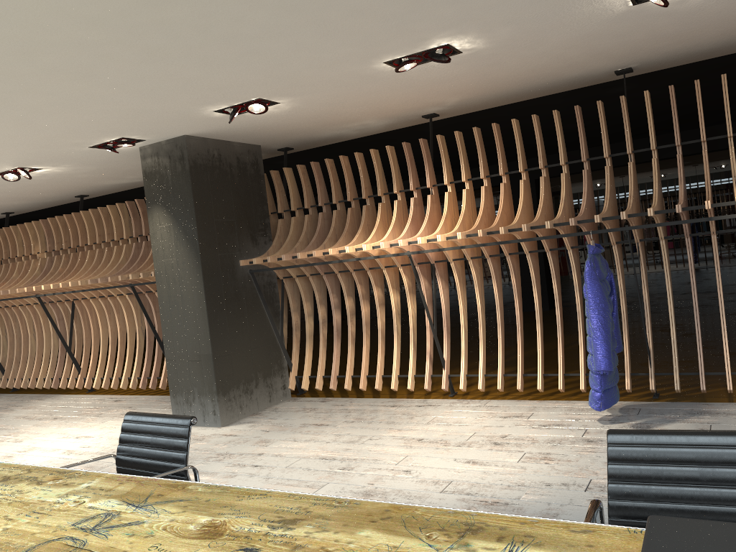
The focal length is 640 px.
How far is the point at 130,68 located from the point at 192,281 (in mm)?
2538

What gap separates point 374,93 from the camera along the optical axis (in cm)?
525

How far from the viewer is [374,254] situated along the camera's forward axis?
6226mm

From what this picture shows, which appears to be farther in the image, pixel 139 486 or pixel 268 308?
pixel 268 308

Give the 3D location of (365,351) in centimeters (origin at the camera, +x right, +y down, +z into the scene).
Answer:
(-3, 89, 662)

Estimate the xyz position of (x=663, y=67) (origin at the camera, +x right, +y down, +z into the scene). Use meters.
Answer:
(2.58, -1.72, 5.57)

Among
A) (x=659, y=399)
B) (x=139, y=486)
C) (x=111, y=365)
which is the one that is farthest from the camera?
(x=111, y=365)

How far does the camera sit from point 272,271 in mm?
6915

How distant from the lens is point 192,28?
134 inches

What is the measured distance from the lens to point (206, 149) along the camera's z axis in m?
6.21

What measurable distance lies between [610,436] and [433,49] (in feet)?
10.2

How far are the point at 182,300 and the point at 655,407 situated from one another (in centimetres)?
427

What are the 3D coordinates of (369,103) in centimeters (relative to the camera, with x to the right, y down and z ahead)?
(2, -142, 559)

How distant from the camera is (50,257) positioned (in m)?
9.21

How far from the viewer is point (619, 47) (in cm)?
475

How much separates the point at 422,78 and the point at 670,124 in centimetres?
655

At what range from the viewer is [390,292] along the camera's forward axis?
6.49 metres

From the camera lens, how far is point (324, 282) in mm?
7071

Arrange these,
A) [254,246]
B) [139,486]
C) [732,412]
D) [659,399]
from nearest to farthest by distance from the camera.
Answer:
[139,486]
[732,412]
[659,399]
[254,246]

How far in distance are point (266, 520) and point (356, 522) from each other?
0.27 meters

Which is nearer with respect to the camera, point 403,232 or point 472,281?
point 403,232

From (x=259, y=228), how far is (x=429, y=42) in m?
3.27
